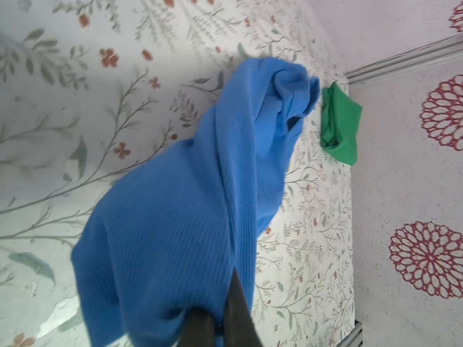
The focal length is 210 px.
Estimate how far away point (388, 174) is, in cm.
64.5
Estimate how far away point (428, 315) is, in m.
0.535
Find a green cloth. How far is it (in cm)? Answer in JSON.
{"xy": [341, 114], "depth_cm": 52.7}
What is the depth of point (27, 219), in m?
0.145
